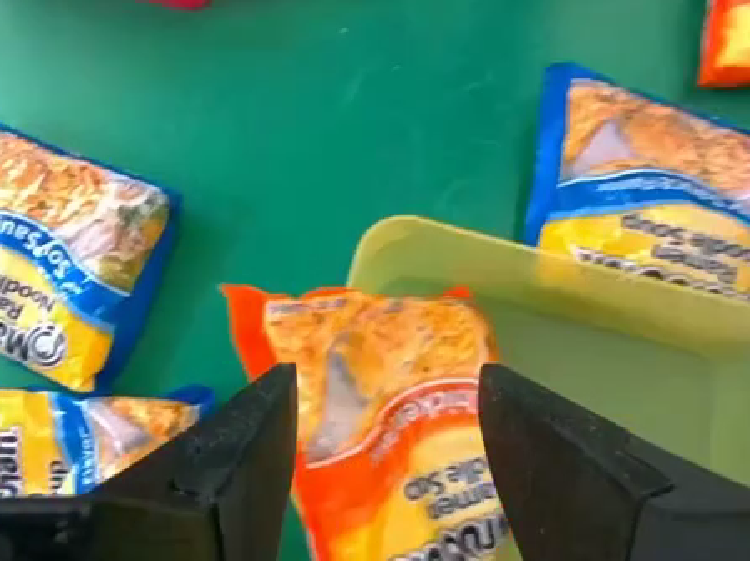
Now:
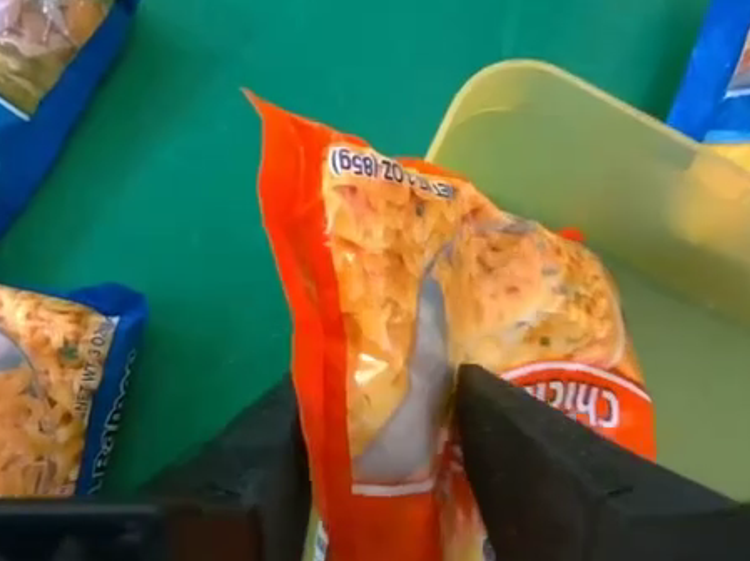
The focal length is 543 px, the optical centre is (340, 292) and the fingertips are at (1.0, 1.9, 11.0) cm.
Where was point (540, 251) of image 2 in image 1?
[412, 318]
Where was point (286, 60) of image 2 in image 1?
[277, 224]
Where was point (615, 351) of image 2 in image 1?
[477, 364]
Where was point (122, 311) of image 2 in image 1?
[201, 400]
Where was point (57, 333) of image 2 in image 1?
[166, 420]
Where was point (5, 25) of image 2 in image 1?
[111, 247]
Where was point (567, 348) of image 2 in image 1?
[441, 370]
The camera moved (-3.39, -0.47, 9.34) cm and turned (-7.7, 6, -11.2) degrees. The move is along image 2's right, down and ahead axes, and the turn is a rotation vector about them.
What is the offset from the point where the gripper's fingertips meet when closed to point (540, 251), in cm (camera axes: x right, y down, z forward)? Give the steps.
Match in image 1: (412, 318)
Lens distortion: small
With the camera's turn undone = (412, 318) rotated by (7.7, -6, 11.2) degrees = (356, 253)
Shift in x = 356 - 540 = -184 px
Pixels from centre = 356 - 340 = 16 px
Depth = (focal length * move right - pixels from centre * move ahead) / shift = (543 * (-3.39) - 16 * 9.34) / (-184) = (-1840.77 - 149.44) / (-184) = -1990.21 / (-184) = 10.8 cm
Right of the camera = (x - centre x) * depth / focal length = (540 - 340) * 10.8 / 543 = 4.0 cm
Down from the camera = (y - centre y) * depth / focal length = (251 - 292) * 10.8 / 543 = -0.8 cm
From the fingertips = (right, down, depth) - fingertips = (4.0, -0.8, 10.8) - (1.0, 1.9, 11.0) = (3.0, -2.7, -0.2) cm
Between the fingers? no
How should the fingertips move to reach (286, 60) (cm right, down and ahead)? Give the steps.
Match in image 1: (277, 224)
Lens distortion: small
With the camera's turn undone = (277, 224) rotated by (7.7, -6, 11.2) degrees = (239, 129)
Shift in y = 129 - 60 = 69 px
Pixels from centre = 129 - 292 = -163 px
Depth = (focal length * move down - pixels from centre * move ahead) / shift = (543 * (-0.47) - (-163) * 9.34) / 69 = (-255.21 - (-1522.42)) / 69 = 1267.21 / 69 = 18.4 cm
Right of the camera = (x - centre x) * depth / focal length = (286 - 340) * 18.4 / 543 = -1.8 cm
Down from the camera = (y - centre y) * depth / focal length = (60 - 292) * 18.4 / 543 = -7.9 cm
From the fingertips = (right, down, depth) - fingertips = (-1.8, -7.9, 18.4) - (1.0, 1.9, 11.0) = (-2.8, -9.8, 7.4) cm
Between the fingers? no
